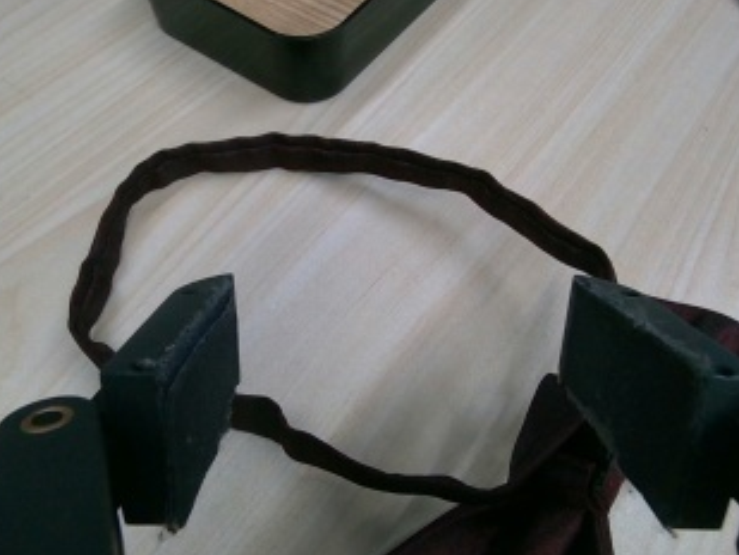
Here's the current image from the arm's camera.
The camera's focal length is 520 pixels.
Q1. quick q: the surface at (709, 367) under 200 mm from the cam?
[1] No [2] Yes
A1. [2] Yes

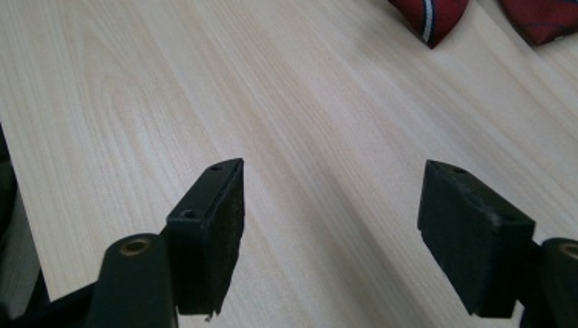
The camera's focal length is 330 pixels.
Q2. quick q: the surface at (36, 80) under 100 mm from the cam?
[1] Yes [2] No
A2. [2] No

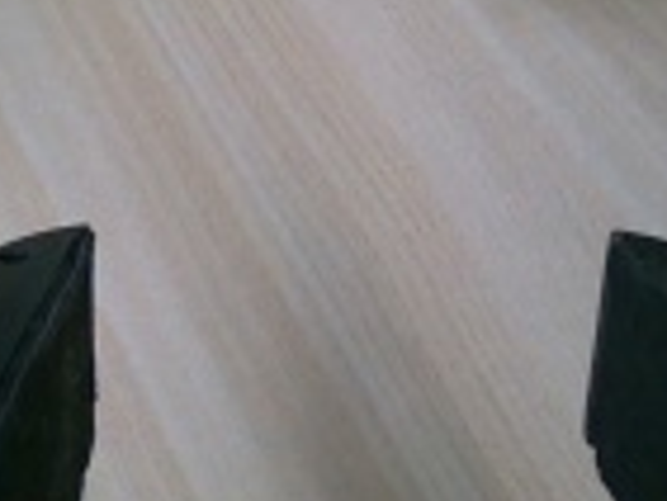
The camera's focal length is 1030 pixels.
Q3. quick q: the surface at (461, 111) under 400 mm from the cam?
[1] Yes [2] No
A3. [1] Yes

